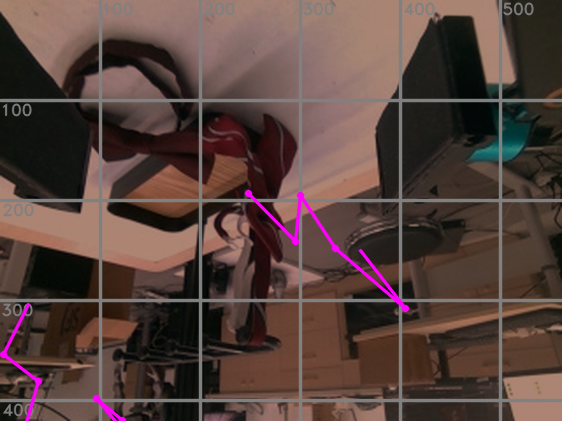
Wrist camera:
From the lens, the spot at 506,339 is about 2.1 m away.
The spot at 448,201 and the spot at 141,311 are 2.9 m apart.
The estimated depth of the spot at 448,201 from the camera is 1.9 m.
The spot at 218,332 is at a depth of 3.7 m.
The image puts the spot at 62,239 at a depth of 0.6 m.
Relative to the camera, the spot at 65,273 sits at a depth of 2.0 m.
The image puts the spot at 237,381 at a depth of 3.3 m.
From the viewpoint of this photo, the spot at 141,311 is 3.5 m away.
